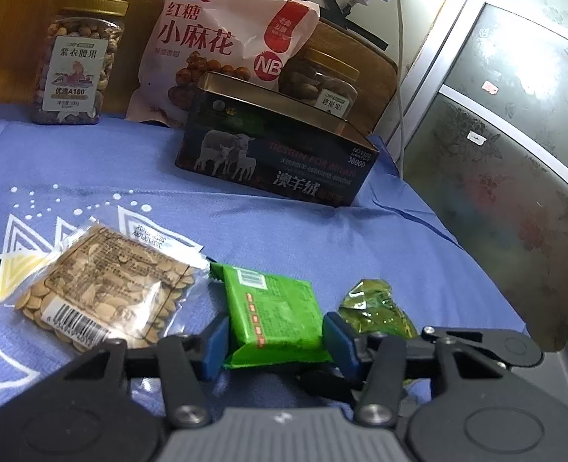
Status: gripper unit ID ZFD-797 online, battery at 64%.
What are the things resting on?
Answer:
They are on a table covered with a blue patterned cloth.
What's the spatial distance between the spot at (275, 156) and pixel (418, 146)? Use inches. No need to be exact.
Answer:
19 inches
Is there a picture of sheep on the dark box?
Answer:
Yes, the dark box has sheep pictured on its side.
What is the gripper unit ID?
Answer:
The gripper unit ID is ZFD-797.
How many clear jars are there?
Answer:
Two jars.
